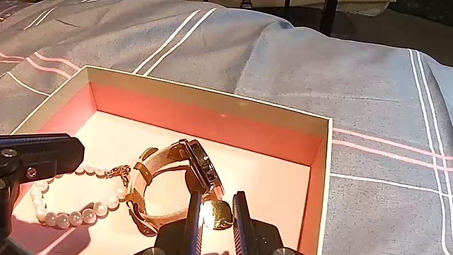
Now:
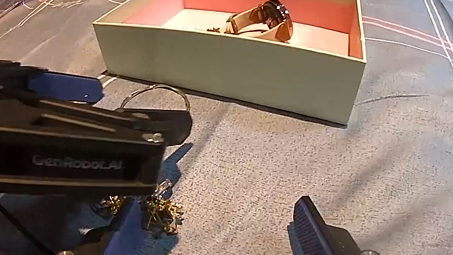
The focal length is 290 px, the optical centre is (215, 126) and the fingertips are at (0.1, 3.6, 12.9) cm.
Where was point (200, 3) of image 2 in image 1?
[115, 107]
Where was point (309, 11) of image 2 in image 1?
[258, 135]
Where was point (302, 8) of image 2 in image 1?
[247, 131]
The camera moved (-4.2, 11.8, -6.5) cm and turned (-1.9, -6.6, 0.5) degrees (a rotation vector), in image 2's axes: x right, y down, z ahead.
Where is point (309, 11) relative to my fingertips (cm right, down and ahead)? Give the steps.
Match in image 1: (258, 135)
Lens distortion: too large to triangulate
Depth by eye ≈ 27.1 cm
Right of the camera ≈ 9.8 cm
Down from the camera ≈ -11.8 cm
From the fingertips = (right, down, depth) − fingertips = (9.8, -11.8, 27.1) − (0.1, 3.6, 12.9) = (9.7, -15.4, 14.2) cm
Between the fingers? no
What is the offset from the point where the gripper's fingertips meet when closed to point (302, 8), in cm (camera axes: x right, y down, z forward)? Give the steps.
Match in image 1: (247, 131)
Lens distortion: too large to triangulate
Depth by eye ≈ 27.2 cm
Right of the camera ≈ 9.0 cm
Down from the camera ≈ -12.1 cm
From the fingertips = (right, down, depth) − fingertips = (9.0, -12.1, 27.2) − (0.1, 3.6, 12.9) = (8.9, -15.7, 14.3) cm
Between the fingers? no
